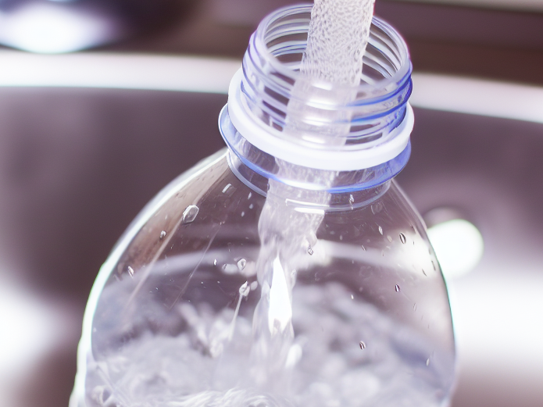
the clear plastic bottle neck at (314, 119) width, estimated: 3 cm.
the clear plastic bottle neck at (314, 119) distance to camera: 28 cm.
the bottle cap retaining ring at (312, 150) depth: 28 cm.
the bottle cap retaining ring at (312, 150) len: 3 cm.
